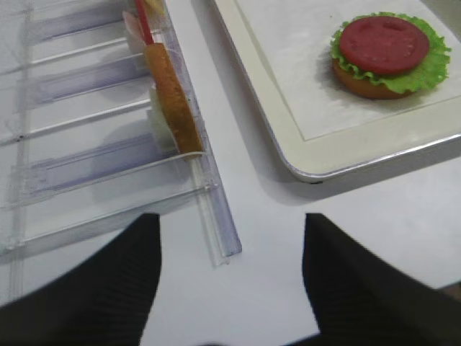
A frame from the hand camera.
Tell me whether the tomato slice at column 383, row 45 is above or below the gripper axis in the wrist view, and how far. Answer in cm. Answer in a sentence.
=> In the tool frame, the up-or-down offset from the tool line to the tomato slice at column 383, row 45 is 4.5 cm up.
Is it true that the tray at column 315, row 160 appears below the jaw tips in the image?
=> No.
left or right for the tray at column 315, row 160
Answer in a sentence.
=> Relative to the gripper, the tray at column 315, row 160 is on the right.
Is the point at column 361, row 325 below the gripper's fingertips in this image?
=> Yes.
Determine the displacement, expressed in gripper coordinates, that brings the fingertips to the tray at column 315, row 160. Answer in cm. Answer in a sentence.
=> Using the gripper's own axes, the move from the fingertips to the tray at column 315, row 160 is 7.7 cm right, 4.9 cm down and 19.1 cm forward.
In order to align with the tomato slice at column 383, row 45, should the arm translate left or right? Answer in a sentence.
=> In this image, the tomato slice at column 383, row 45 sits on the gripper's right.
